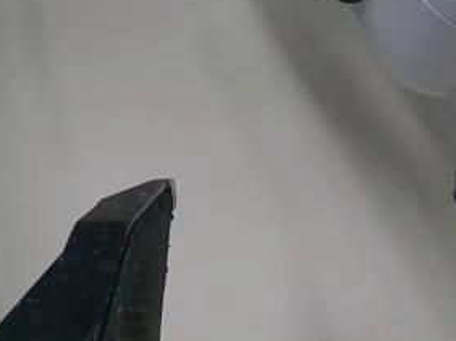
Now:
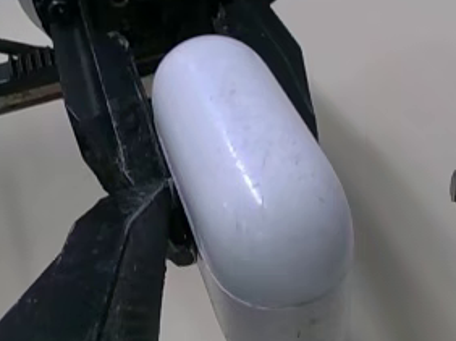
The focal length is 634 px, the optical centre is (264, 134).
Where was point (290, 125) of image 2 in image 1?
moved
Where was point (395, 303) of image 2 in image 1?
out of view
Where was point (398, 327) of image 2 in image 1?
out of view
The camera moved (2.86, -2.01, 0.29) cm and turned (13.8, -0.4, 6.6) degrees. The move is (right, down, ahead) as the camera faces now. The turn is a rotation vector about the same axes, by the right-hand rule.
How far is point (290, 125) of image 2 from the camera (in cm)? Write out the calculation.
In image 1: it moved, so can't triangulate
Depth by eye ~ 8.9 cm
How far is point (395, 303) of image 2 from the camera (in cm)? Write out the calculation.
In image 1: out of view, so can't triangulate
Depth by eye ~ 22.5 cm
